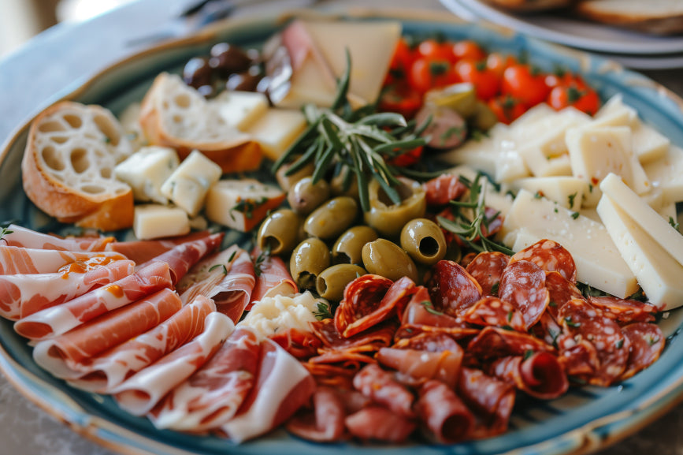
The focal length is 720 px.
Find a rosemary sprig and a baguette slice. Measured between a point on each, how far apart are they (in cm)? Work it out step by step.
Rosemary sprig: at (352, 143), depth ≈ 35.2 cm
Baguette slice: at (78, 165), depth ≈ 36.6 cm
Gap in the image plane ≈ 14.0 cm
Depth gap = 36.6 - 35.2 = 1.4 cm
Distance = sqrt(gap in the image plane^2 + depth gap^2) = sqrt(14.0^2 + 1.4^2) = 14.1 cm
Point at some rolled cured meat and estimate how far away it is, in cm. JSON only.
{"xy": [94, 303], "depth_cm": 28.9}
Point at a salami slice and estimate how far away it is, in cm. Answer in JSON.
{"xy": [598, 337], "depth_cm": 28.6}
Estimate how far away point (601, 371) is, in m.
0.281
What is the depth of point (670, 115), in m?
0.385
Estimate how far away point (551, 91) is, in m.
0.421
